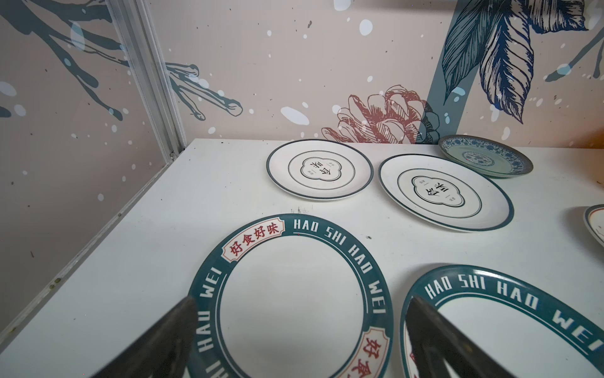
<question>Teleop check — nudging the hand 5 in forward, would it still be short of the white thin-rimmed plate located at 439,189? (Y/N)</question>
<answer>Y.</answer>
